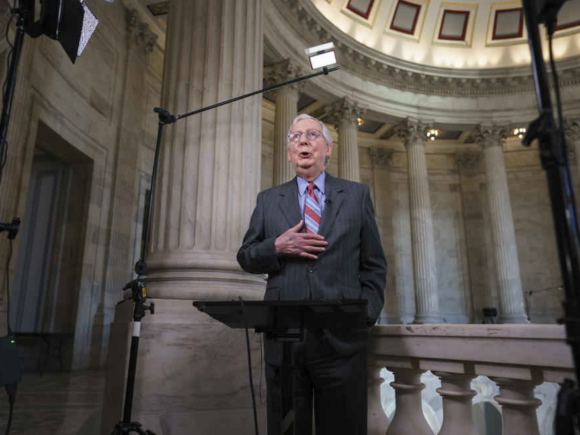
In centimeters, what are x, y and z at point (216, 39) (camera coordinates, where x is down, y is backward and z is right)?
(-188, -464, -78)

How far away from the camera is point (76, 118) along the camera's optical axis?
960 centimetres

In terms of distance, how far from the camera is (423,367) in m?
2.50

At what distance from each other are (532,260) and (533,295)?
153cm

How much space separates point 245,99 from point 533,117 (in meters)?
16.6

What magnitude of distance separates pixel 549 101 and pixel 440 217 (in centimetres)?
1991

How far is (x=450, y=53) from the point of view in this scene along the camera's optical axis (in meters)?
19.0

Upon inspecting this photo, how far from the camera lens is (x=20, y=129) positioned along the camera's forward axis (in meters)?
7.75

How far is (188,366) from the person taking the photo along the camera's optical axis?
10.8 feet

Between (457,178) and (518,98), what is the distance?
172 inches

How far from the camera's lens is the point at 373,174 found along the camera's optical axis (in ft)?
64.9

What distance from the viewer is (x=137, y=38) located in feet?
37.8

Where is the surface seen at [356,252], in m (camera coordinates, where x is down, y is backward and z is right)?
(0.18, -2.35, 0.35)

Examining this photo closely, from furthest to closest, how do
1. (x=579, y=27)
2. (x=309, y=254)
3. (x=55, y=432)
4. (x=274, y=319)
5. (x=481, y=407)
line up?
(x=579, y=27)
(x=481, y=407)
(x=55, y=432)
(x=309, y=254)
(x=274, y=319)

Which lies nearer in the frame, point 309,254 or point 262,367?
point 309,254

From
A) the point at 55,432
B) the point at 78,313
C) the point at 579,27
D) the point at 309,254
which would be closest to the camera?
the point at 309,254

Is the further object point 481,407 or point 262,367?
point 481,407

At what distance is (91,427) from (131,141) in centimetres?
837

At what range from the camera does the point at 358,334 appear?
2.12 m

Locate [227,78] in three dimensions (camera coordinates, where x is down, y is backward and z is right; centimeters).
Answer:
(-143, -452, -64)

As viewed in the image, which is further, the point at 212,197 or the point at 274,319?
the point at 212,197

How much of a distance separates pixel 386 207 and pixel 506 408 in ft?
58.6

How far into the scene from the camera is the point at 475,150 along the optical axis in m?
20.7
